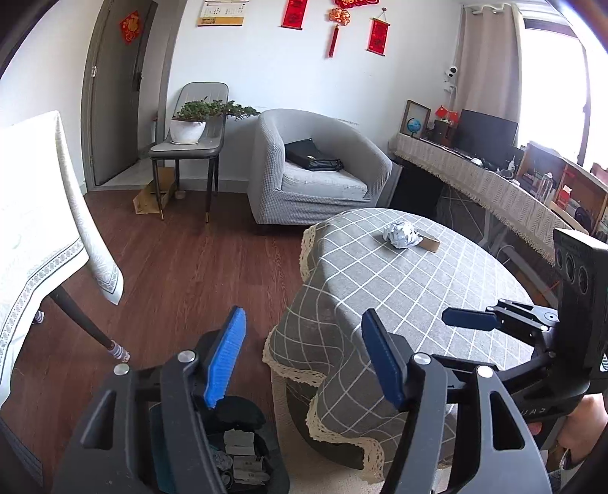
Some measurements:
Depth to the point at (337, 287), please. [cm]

26.3 cm.

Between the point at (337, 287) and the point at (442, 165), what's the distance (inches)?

52.1 in.

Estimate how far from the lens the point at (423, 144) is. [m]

1.308 m.

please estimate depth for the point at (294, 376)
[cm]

35.1 cm.

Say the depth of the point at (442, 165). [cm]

115.4 cm.

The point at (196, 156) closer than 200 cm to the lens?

Yes.

